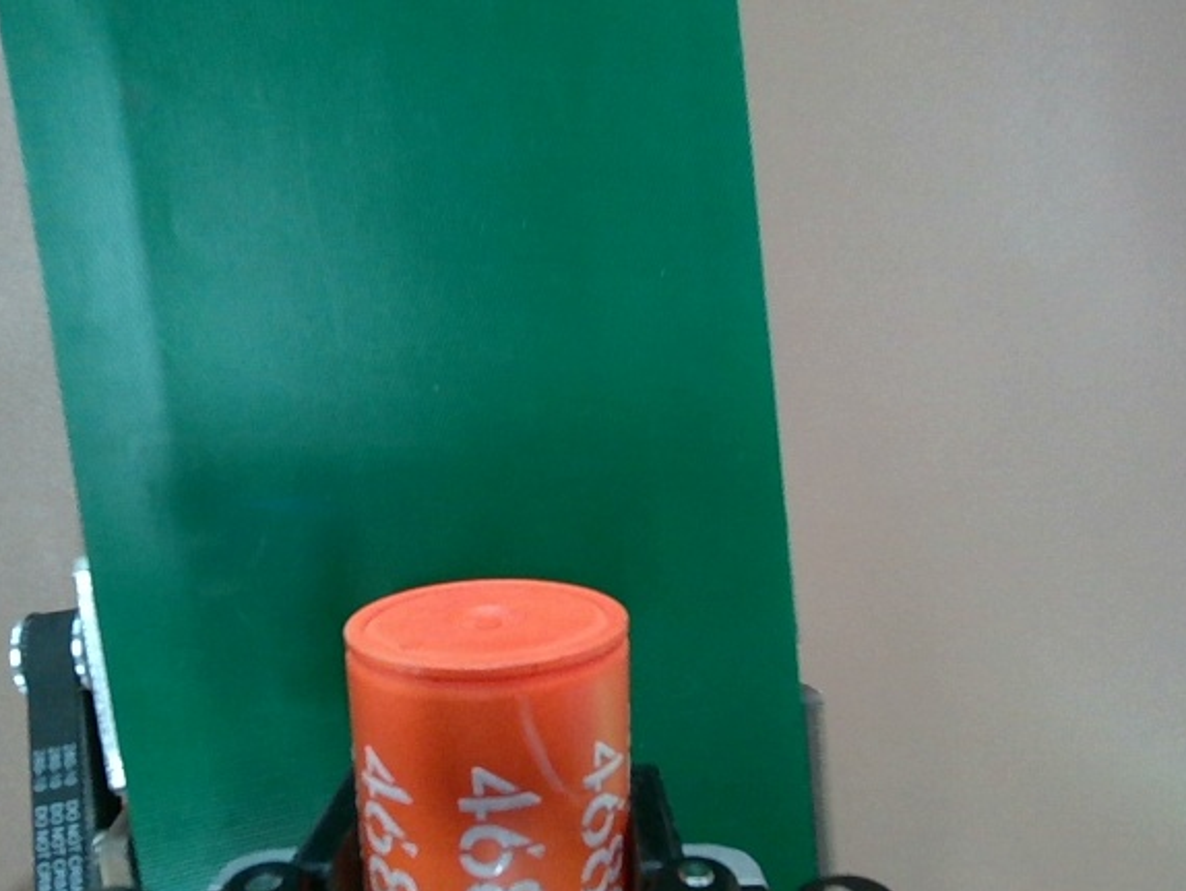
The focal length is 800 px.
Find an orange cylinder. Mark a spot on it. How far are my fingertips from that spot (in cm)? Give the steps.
Where the fingertips would meet: pixel (503, 808), depth ≈ 16.4 cm
Orange cylinder: pixel (490, 687), depth ≈ 10.7 cm
Ahead = object depth − fingertip depth = 10.7 − 16.4 = -5.7 cm
Right of the fingertips ≈ 0.2 cm
Down from the fingertips ≈ -3.8 cm
Distance = √(ahead² + right² + down²) = √((-5.7)² + 0.2² + (-3.8)²) = 6.9 cm
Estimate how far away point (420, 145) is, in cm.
16.5
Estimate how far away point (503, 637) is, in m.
0.118
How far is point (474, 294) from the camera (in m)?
0.169
